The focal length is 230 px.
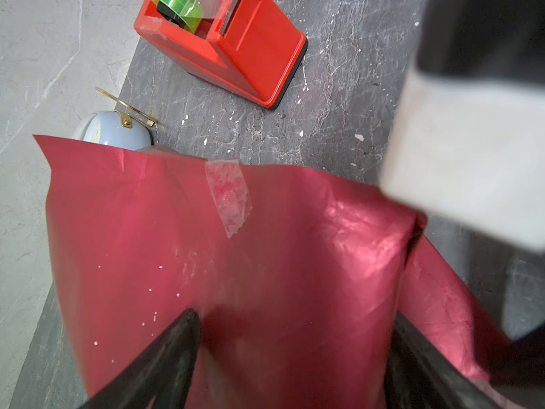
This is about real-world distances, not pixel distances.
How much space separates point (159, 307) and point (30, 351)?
19.02 inches

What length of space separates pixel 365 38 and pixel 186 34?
0.449ft

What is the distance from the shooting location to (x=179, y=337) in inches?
3.34

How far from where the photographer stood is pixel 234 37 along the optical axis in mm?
145

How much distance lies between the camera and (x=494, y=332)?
0.311ft

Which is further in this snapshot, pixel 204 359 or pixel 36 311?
pixel 36 311

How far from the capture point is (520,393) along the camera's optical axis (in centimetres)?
7.8

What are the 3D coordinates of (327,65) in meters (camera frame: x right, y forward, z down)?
(0.043, 0.169, -0.100)

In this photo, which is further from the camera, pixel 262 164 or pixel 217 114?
pixel 217 114

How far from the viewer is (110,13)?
0.379 m

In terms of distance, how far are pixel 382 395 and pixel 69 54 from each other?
0.527 m

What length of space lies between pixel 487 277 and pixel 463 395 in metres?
0.075

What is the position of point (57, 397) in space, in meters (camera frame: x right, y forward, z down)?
(-0.276, 0.330, 0.233)

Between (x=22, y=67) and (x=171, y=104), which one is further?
(x=22, y=67)

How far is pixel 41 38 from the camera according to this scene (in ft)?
1.118

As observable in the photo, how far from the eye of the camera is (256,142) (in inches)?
7.81

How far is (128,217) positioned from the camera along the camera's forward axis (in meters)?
0.135
